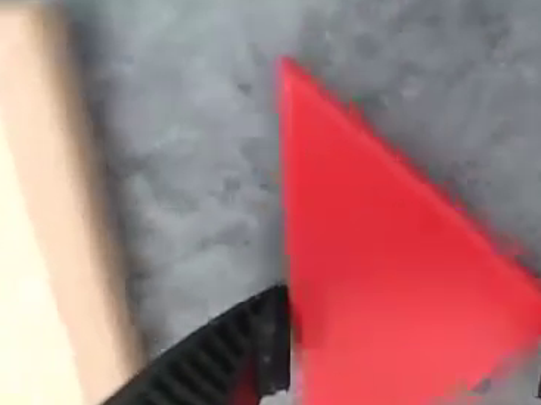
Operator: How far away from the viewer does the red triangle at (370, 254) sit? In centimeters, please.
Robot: I'd estimate 11.2 cm.
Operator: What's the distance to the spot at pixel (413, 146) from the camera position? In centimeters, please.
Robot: 11.4 cm.
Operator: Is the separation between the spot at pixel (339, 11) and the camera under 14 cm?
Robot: yes
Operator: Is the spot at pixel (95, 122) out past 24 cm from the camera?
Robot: no
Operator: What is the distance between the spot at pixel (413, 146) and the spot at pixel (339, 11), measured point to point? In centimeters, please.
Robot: My estimate is 2.7 cm.
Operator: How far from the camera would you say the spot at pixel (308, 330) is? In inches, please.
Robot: That's 4.8 in.
